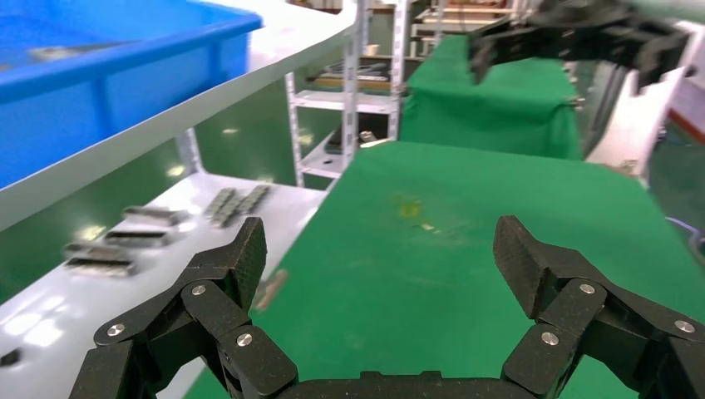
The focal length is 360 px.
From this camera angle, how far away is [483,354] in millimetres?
409

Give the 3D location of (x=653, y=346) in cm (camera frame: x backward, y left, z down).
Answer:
(-9.2, -7.7, 3.7)

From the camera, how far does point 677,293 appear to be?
478 mm

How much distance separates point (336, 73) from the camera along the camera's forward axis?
1.540 m

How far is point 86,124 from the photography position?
0.250 m

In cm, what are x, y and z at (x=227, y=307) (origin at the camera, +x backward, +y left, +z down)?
(-10.0, 3.5, 2.9)

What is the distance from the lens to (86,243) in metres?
0.680

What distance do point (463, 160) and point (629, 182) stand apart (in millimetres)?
317

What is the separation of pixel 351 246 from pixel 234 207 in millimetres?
346

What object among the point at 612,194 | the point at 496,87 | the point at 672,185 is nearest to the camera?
the point at 612,194

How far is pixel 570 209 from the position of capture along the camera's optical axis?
2.085 ft

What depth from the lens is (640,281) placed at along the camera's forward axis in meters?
0.494

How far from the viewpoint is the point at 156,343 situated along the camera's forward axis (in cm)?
9.6

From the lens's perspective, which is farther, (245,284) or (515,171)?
(515,171)

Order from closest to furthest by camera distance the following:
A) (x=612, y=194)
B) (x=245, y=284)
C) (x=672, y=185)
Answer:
(x=245, y=284), (x=612, y=194), (x=672, y=185)

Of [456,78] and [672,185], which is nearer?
[456,78]

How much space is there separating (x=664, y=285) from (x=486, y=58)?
441 mm

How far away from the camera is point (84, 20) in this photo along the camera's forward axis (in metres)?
0.465

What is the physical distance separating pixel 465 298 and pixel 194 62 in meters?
0.412

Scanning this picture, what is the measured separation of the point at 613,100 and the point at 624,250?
1.165 metres

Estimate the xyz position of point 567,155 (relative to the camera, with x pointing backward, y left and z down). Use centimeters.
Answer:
(-112.0, -66.7, -15.3)

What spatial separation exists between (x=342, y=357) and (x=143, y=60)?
342 millimetres

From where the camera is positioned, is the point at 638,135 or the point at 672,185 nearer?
the point at 638,135
